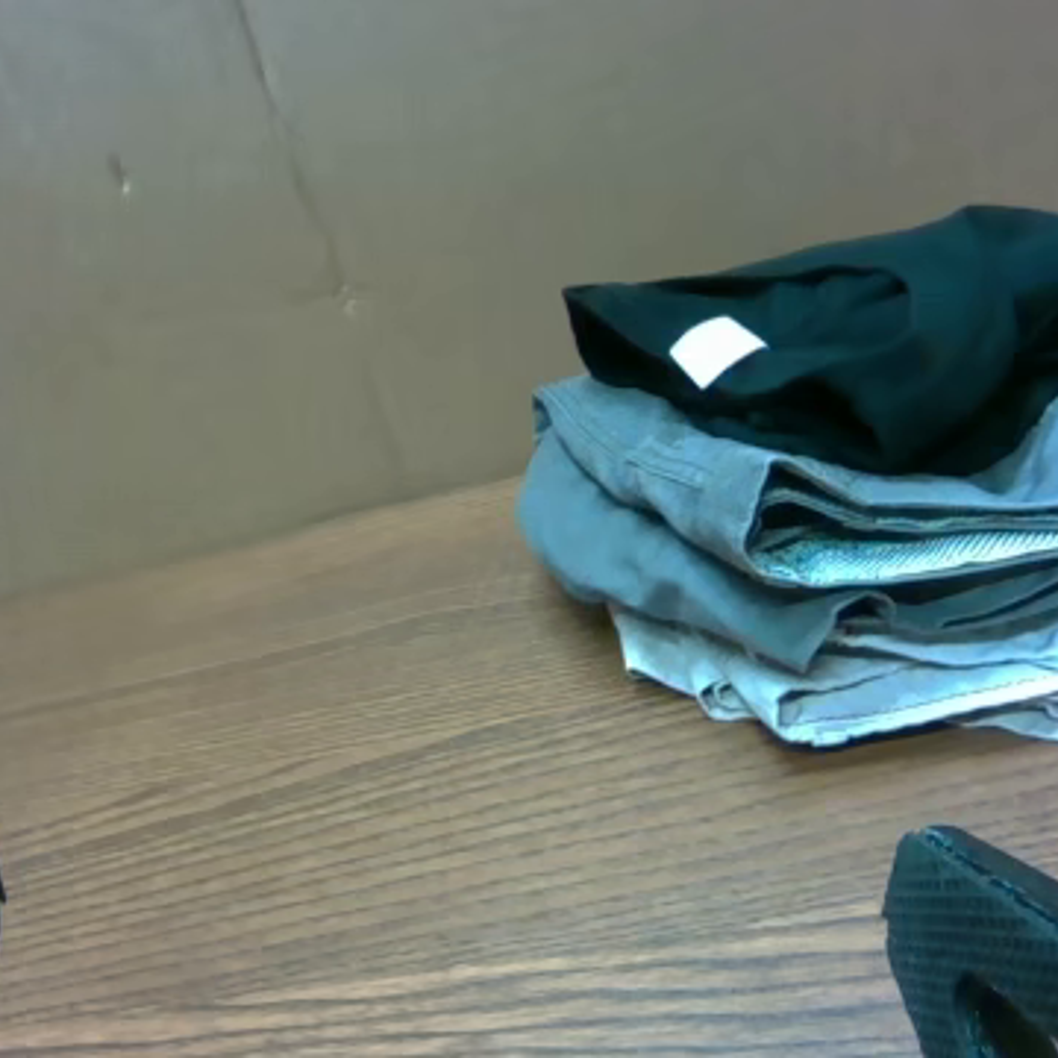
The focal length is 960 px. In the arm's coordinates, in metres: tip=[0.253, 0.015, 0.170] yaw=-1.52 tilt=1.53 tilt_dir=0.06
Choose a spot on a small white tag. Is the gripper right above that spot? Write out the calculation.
Small white tag: pixel (721, 339)
Spot straight below the gripper: below the image
Gap right in the image ~ 0.107 m
Gap up in the image ~ 0.344 m
Image right, in the arm's axes = (cos(yaw), sin(yaw)) = (cos(-1.52), sin(-1.52)) = (0.051, -0.999)
Image up, in the arm's axes = (-sin(yaw), cos(yaw)) = (0.999, 0.051)
Move = gap right * image right + gap up * image up = 0.107 * (0.051, -0.999) + 0.344 * (0.999, 0.051) = (0.349, -0.089) m
Goal = tip + move = (0.253, 0.015) + (0.349, -0.089) = (0.602, -0.074) m
Length of the move = sqrt(0.349**2 + (-0.089)**2) = 0.360 m
Lined up (within 0.02 m)? 0.360 >= 0.02, so no
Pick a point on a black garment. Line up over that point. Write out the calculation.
Black garment: pixel (941, 321)
Spot straight below the gripper: below the image
Gap right in the image ~ 0.173 m
Gap up in the image ~ 0.281 m
Image right, in the arm's axes = (cos(yaw), sin(yaw)) = (cos(-1.52), sin(-1.52)) = (0.051, -0.999)
Image up, in the arm's axes = (-sin(yaw), cos(yaw)) = (0.999, 0.051)
Move = gap right * image right + gap up * image up = 0.173 * (0.051, -0.999) + 0.281 * (0.999, 0.051) = (0.290, -0.158) m
Goal = tip + move = (0.253, 0.015) + (0.290, -0.158) = (0.543, -0.143) m
Length of the move = sqrt(0.290**2 + (-0.158)**2) = 0.330 m
Lined up already (within 0.02 m)? 0.330 >= 0.02, so no
